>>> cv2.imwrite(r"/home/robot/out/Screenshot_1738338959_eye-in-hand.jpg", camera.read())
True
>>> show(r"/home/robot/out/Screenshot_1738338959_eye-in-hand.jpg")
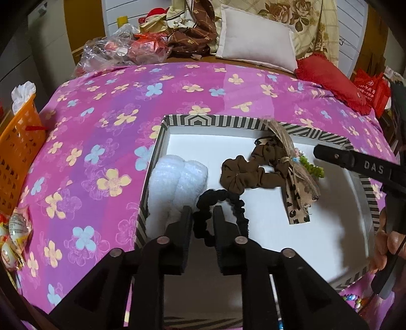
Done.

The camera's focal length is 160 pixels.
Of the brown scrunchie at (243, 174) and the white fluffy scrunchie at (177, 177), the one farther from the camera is the brown scrunchie.
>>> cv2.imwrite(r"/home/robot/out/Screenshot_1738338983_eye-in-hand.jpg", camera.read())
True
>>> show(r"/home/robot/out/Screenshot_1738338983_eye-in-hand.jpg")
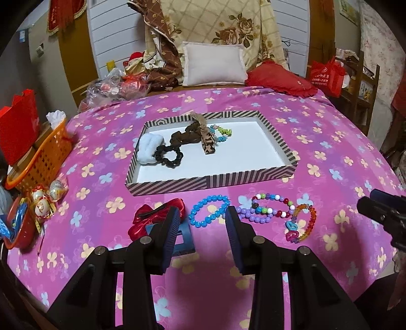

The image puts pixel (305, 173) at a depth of 29.0 cm.
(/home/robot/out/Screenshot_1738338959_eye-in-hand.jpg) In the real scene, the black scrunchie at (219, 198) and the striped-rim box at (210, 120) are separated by 10.3 cm, point to point.
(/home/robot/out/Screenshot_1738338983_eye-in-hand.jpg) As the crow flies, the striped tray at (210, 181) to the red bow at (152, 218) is 11.3 cm.
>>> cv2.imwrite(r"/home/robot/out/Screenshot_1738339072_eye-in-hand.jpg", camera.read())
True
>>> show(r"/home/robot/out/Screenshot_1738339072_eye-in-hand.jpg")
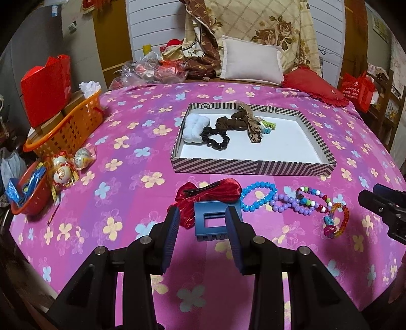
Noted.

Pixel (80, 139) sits 36.7 cm from the camera.
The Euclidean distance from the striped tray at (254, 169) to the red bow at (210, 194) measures 9.7 cm.
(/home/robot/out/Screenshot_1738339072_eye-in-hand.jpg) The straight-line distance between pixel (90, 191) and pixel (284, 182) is 37.8 cm.
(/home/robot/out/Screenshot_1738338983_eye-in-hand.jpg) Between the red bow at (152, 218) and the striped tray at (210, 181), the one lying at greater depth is the striped tray.
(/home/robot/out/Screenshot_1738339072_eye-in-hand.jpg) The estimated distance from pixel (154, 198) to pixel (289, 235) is 22.1 cm.
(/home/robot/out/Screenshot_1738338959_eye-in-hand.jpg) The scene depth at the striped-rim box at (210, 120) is 19.8 cm.
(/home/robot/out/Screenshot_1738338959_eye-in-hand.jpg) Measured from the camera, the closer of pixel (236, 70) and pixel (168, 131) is pixel (168, 131).
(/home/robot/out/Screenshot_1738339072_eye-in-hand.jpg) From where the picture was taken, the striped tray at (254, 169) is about 25.5 cm away.
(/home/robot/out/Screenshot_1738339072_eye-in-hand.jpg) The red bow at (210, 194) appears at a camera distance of 20.7 cm.
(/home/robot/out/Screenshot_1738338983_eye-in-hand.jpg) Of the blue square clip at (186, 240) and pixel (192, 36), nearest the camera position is the blue square clip at (186, 240).
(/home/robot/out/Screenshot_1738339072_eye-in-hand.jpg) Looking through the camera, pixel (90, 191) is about 25.8 cm away.
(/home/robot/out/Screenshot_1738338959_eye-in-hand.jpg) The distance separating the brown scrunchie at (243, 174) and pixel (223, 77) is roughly 30.6 cm.
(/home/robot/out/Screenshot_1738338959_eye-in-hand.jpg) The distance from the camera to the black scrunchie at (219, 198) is 15.5 cm.
